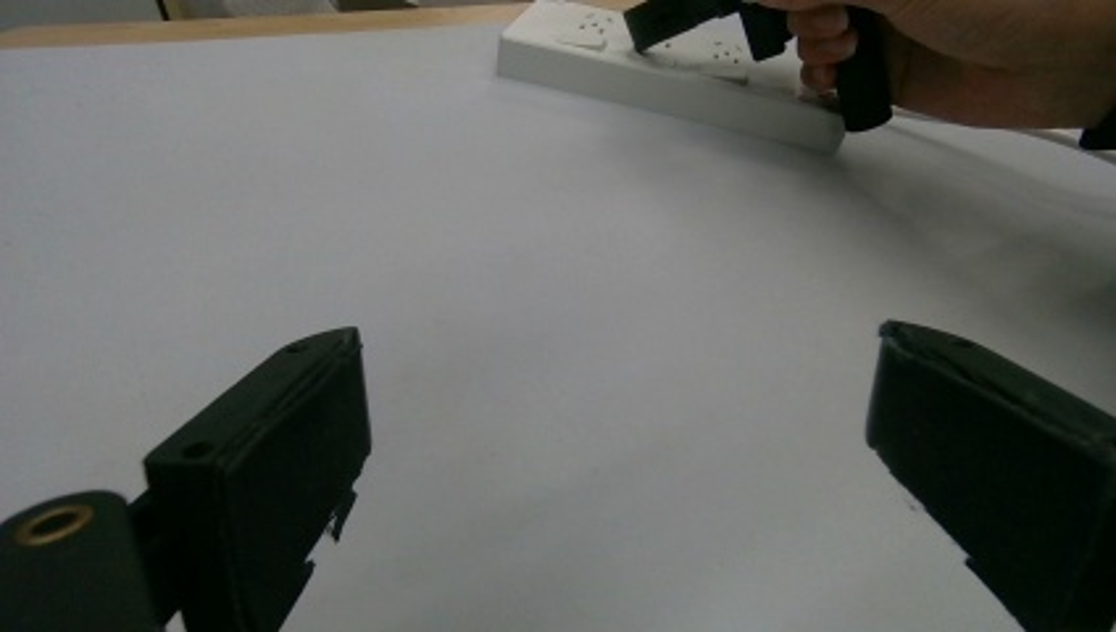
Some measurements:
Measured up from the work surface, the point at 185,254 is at 0 millimetres.
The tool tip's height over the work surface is 72 millimetres.
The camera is 157 millimetres above the work surface.
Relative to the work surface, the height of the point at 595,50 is 25 millimetres.
